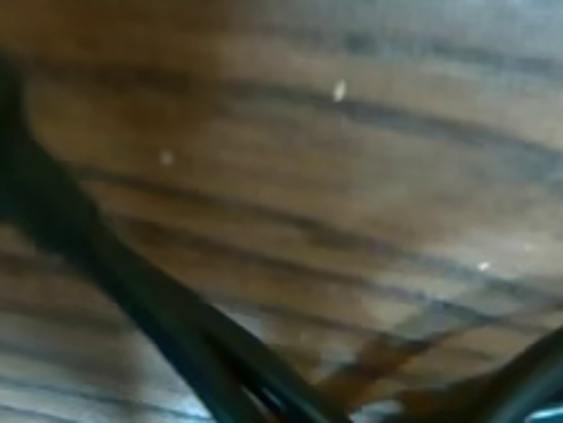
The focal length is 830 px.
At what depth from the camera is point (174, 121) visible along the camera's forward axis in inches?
3.48

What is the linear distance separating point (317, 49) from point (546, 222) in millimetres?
32

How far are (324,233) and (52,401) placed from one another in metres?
0.039

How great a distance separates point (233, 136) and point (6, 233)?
0.091 ft

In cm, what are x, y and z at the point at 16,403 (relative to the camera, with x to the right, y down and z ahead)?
(-3.3, 2.4, 9.8)

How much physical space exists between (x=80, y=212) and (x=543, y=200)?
5.1 cm

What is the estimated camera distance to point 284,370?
97mm

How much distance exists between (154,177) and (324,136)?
0.019 m

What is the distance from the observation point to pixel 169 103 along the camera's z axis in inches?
3.45

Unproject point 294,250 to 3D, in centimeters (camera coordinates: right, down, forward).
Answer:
(0.1, 0.5, 9.4)

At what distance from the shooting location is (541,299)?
98 mm

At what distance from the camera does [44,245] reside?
0.089m

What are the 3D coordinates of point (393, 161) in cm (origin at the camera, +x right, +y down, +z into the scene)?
(1.2, -0.5, 9.2)

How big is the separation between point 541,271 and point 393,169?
21 mm

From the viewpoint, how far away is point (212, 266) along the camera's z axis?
94mm

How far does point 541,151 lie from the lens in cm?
9.2

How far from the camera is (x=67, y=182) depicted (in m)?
0.089

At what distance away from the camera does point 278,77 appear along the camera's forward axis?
88 mm
